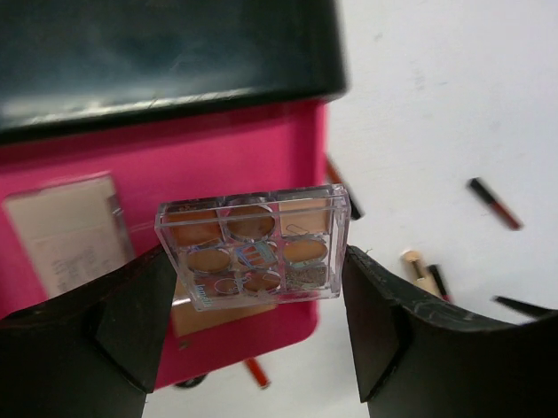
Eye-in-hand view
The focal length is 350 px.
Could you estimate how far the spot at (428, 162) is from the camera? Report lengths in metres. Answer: 0.399 metres.
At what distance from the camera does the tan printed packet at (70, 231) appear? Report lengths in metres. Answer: 0.163 metres.
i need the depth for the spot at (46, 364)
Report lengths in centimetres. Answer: 6.2 centimetres.
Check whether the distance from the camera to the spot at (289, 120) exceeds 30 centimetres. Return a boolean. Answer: False
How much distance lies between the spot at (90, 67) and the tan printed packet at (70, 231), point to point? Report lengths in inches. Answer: 3.4 inches.
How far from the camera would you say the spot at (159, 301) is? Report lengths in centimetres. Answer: 12.2 centimetres.
